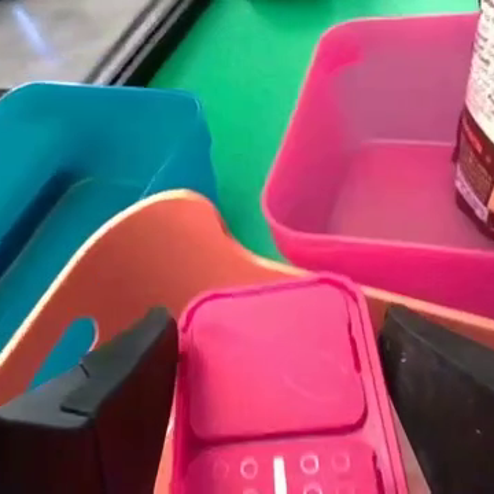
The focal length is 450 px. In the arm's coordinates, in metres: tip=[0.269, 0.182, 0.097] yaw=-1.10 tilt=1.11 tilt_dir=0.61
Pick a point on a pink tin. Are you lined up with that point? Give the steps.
Pink tin: pixel (272, 378)
Going straight down, the gripper lands at: (276, 329)
Error right in the picture ≈ -0.001 m
Error up in the picture ≈ -0.014 m
Picture right, in the arm's axes = (cos(yaw), sin(yaw)) = (cos(-1.10), sin(-1.10)) = (0.454, -0.891)
Picture up, in the arm's axes = (-sin(yaw), cos(yaw)) = (0.891, 0.454)
Move = error right × picture right + error up × picture up = -0.001 × (0.454, -0.891) + (-0.014) × (0.891, 0.454) = (-0.013, -0.005) m
Goal = tip + move = (0.269, 0.182) + (-0.013, -0.005) = (0.256, 0.177) m
Length of the move = √((-0.013)² + (-0.005)²) = 0.014 m
Lined up (within 0.02 m)? 0.014 < 0.02, so yes
